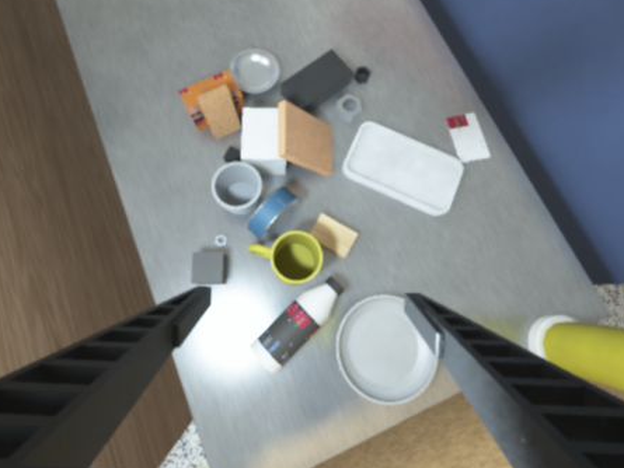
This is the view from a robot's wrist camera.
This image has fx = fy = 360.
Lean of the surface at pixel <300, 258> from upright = 90°
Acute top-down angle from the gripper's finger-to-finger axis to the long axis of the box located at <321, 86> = 40°
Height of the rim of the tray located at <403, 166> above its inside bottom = 0.011 m
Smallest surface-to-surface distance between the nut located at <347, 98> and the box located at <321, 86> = 0.019 m
